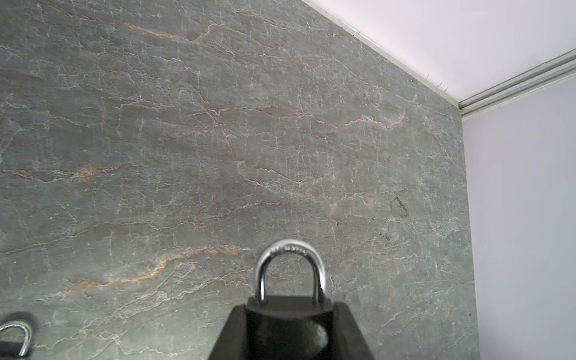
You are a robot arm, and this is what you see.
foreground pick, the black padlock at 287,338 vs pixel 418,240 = the black padlock at 287,338
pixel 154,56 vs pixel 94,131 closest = pixel 94,131
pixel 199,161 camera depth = 11.7 inches
